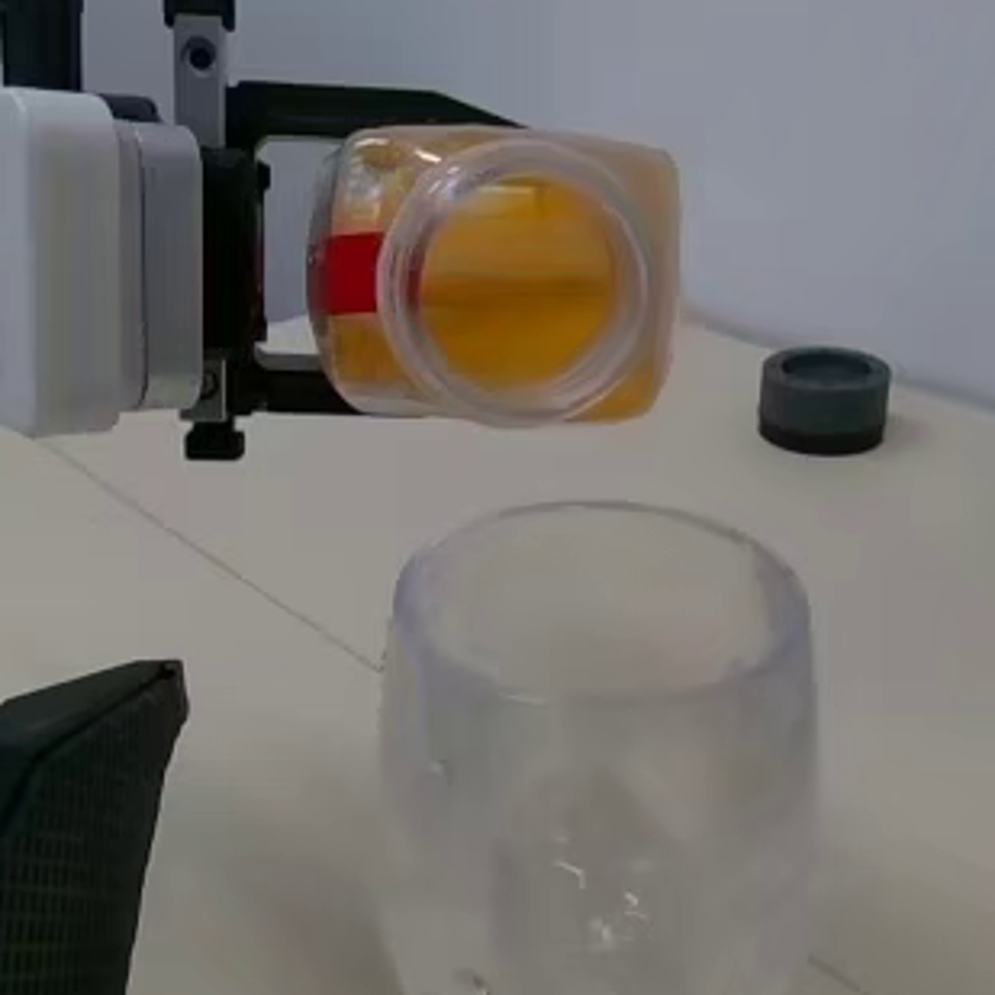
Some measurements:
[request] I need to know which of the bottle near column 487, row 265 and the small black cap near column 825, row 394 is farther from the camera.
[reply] the small black cap
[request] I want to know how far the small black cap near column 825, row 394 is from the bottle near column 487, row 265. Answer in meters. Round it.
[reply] 0.47 m
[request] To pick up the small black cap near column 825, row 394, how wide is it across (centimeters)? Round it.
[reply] 6 cm
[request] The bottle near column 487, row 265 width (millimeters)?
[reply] 58 mm
